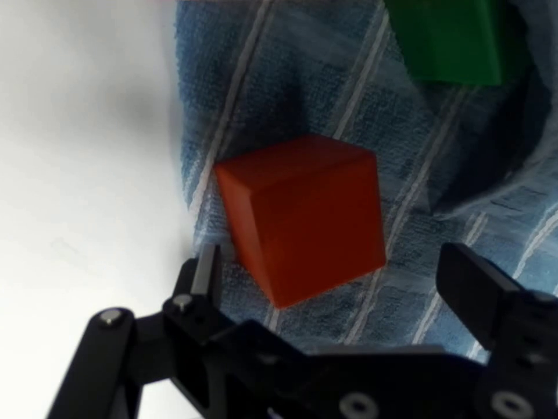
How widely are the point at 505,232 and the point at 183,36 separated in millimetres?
227

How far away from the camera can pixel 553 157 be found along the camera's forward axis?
0.159 m

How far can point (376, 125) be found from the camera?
0.198 meters

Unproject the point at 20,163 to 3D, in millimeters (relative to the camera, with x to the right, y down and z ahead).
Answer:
(-101, -18, 149)

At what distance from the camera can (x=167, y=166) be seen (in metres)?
0.171

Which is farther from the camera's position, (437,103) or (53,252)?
(437,103)

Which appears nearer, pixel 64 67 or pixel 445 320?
pixel 64 67

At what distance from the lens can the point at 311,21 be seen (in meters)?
0.167

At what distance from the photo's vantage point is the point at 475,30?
148 millimetres

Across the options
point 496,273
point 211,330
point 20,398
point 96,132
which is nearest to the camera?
point 211,330

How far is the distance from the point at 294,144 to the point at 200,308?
3.58 inches

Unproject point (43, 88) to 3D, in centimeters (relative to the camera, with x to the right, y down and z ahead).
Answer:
(-8.9, -4.5, 14.3)

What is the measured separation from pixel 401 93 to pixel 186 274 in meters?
0.136

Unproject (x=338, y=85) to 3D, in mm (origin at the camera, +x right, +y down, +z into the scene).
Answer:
(27, -56, 183)

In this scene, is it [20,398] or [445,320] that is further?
[445,320]

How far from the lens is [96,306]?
0.181 metres

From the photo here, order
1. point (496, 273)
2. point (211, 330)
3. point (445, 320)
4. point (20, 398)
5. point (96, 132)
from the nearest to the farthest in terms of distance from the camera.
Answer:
point (211, 330) → point (496, 273) → point (96, 132) → point (20, 398) → point (445, 320)

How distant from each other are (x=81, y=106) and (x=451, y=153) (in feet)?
0.607

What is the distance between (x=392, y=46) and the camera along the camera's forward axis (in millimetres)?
187

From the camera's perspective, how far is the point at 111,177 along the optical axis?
0.163 m

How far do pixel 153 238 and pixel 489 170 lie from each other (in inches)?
7.34

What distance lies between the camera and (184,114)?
0.158 m

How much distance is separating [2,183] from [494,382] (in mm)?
170
